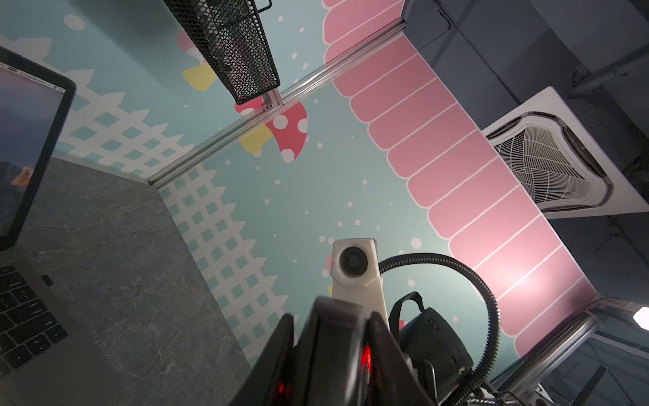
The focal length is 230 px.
From the end effector fingertips to the laptop it is 374 millimetres.
